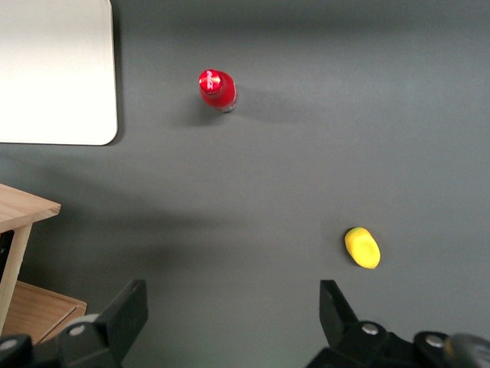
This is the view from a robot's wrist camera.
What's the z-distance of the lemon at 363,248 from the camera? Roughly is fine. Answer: 54 centimetres
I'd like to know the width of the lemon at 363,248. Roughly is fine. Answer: 5 centimetres
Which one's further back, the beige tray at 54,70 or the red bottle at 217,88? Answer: the beige tray
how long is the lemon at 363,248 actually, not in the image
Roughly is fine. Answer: 8 centimetres
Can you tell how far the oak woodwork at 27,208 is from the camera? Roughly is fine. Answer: 37 centimetres
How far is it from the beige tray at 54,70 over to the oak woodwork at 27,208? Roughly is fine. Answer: 30 centimetres
